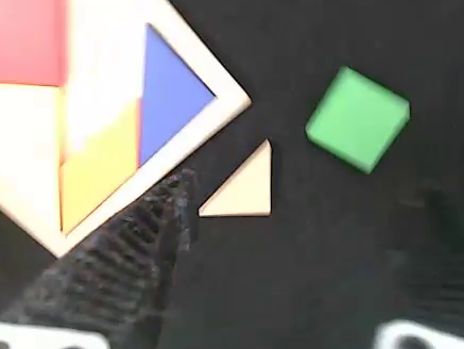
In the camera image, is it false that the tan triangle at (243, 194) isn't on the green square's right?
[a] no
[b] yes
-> [a]
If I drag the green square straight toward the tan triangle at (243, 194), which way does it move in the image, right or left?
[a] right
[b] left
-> [b]
